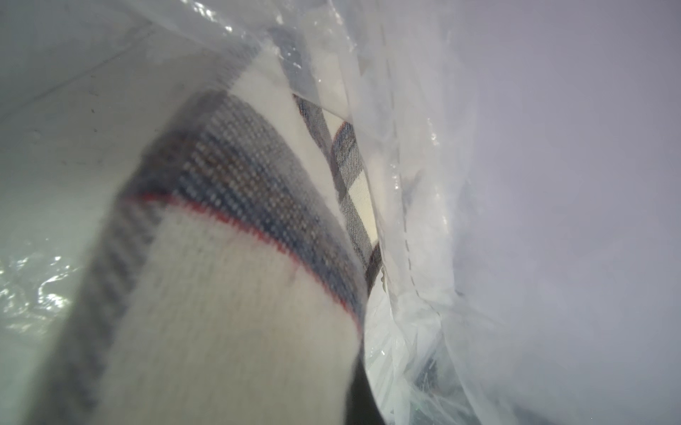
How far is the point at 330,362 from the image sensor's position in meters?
0.07

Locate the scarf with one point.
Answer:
(228, 294)

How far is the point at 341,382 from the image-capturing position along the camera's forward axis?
0.07m
